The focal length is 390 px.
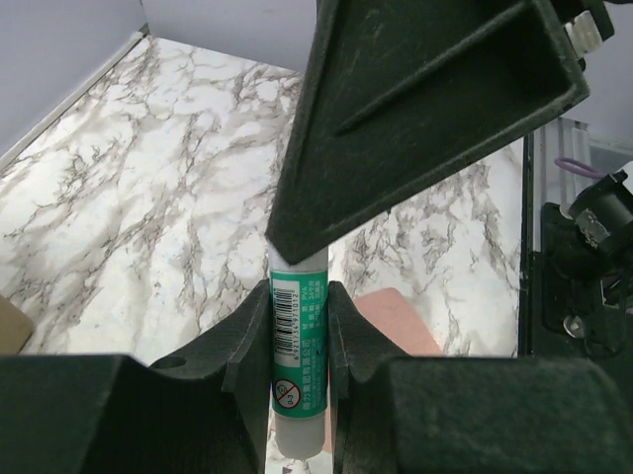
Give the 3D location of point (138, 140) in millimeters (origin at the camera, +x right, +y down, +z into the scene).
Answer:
(-271, -152, 576)

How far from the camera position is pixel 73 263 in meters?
0.459

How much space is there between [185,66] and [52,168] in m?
0.289

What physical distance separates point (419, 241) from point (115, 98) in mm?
532

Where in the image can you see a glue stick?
[299, 346]

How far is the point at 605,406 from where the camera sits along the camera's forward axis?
0.032 m

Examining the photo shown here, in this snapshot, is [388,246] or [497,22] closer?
[497,22]

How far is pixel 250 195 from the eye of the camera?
1.751 feet

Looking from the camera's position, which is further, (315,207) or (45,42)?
(45,42)

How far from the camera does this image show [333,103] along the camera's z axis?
0.099 m

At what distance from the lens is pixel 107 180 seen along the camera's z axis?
531mm

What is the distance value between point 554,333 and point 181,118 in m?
0.598

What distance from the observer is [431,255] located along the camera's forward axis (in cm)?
50.1

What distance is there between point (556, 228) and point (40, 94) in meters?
0.777

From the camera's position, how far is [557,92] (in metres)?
0.087

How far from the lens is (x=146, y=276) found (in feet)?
1.497

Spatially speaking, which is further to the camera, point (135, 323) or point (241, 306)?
point (135, 323)

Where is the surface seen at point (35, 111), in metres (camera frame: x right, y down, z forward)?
(-0.432, -0.199, 0.581)
